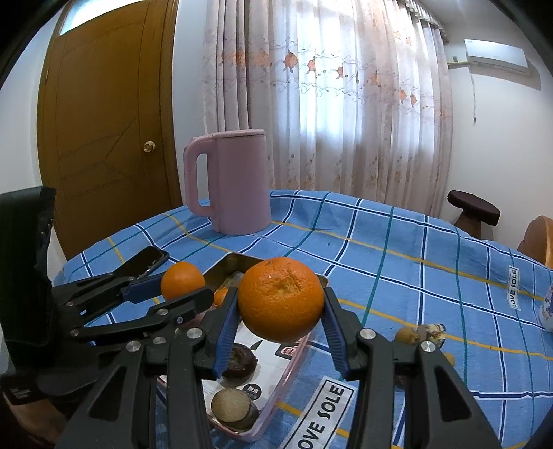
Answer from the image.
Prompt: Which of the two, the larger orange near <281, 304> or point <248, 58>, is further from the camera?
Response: Point <248, 58>

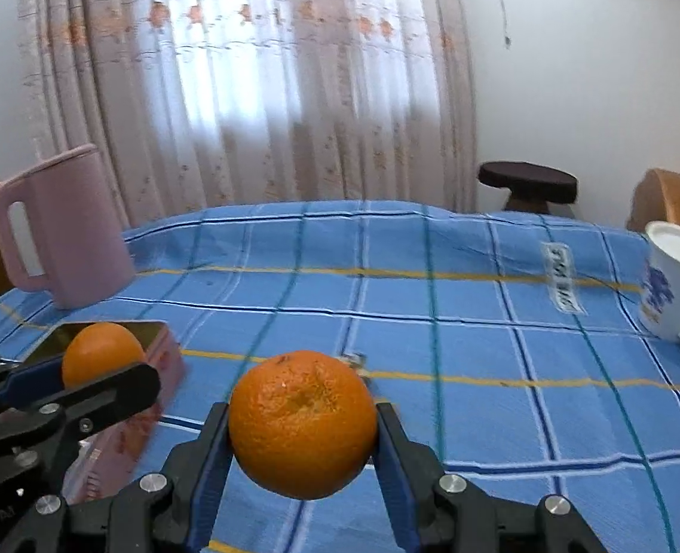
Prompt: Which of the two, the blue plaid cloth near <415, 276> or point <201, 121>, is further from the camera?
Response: Point <201, 121>

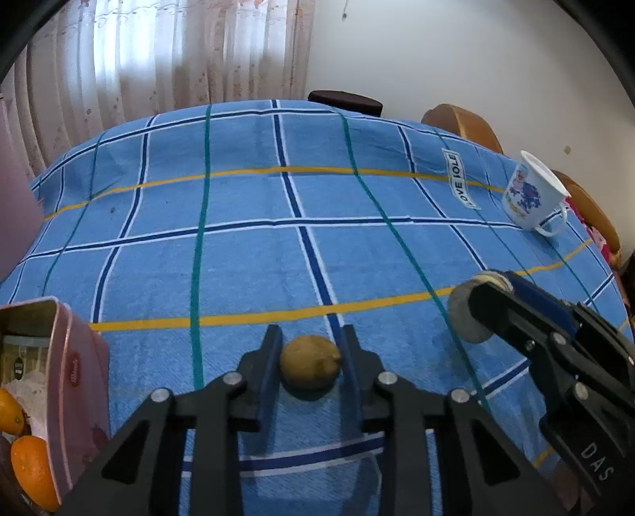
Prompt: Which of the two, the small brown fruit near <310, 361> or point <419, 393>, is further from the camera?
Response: The small brown fruit near <310, 361>

